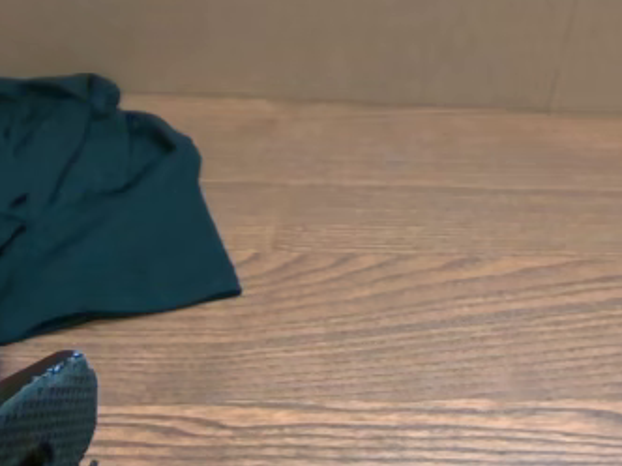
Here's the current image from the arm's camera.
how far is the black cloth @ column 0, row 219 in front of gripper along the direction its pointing Roughly 0.252 m.
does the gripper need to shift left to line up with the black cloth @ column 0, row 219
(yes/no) Yes.
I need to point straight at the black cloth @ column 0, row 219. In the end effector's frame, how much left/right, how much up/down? Left by 0.240 m, then down by 0.120 m.
